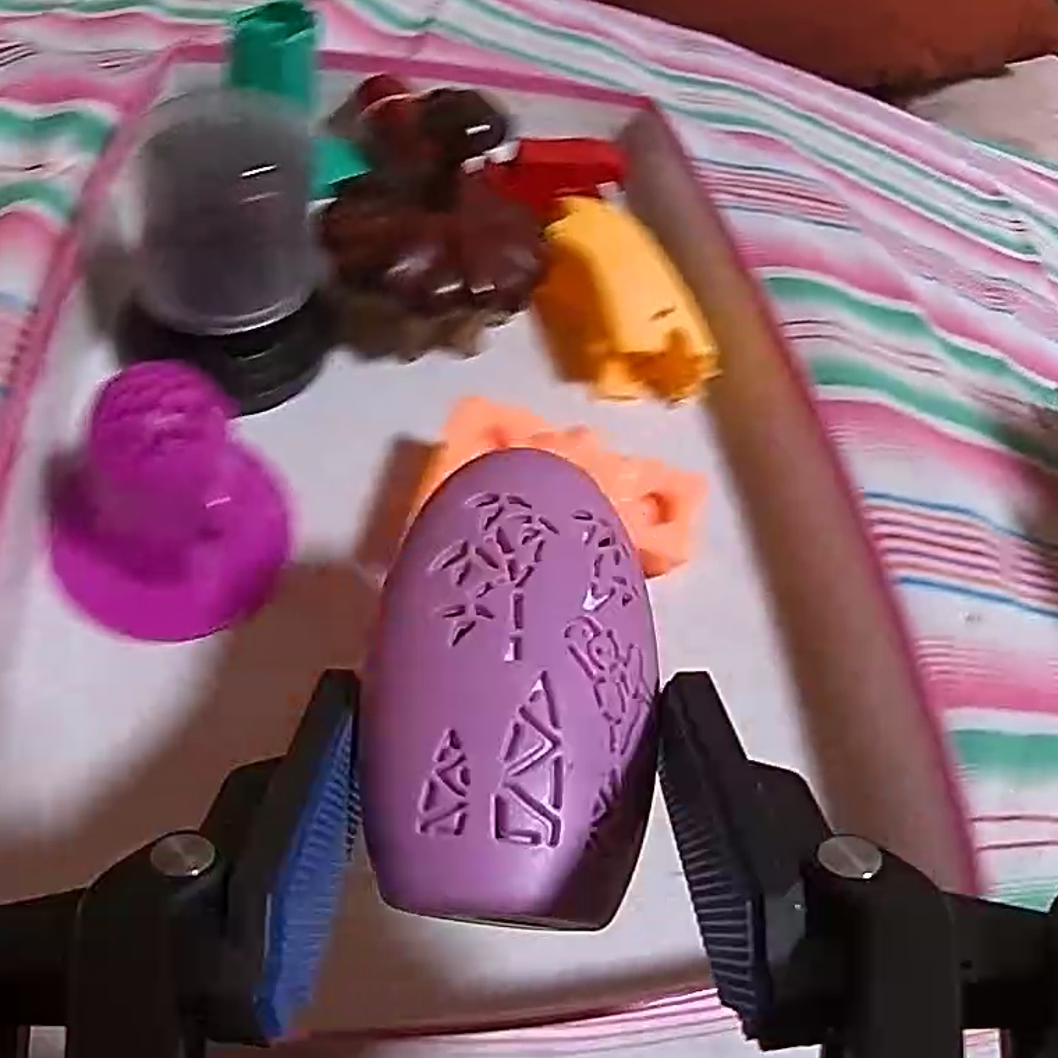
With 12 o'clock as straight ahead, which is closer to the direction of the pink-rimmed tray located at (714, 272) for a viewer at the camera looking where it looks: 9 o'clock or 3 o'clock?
3 o'clock
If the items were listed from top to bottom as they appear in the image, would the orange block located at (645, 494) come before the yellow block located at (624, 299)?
no
